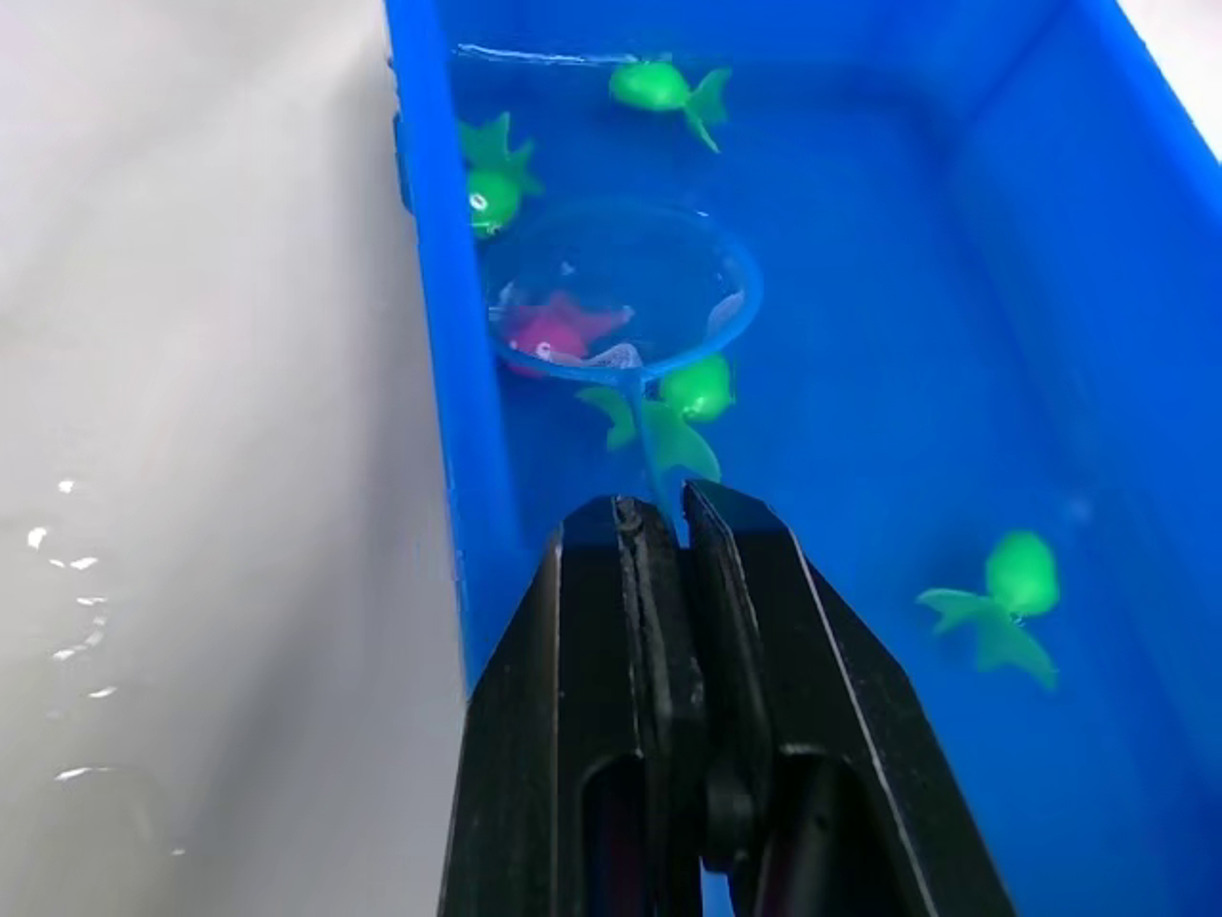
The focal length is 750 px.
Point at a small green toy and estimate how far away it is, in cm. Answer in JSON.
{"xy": [1020, 568], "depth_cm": 17.7}
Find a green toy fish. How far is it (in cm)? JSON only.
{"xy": [697, 390], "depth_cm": 17.3}
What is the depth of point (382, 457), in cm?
19.1
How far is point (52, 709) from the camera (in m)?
0.157
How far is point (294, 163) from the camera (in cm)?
22.2
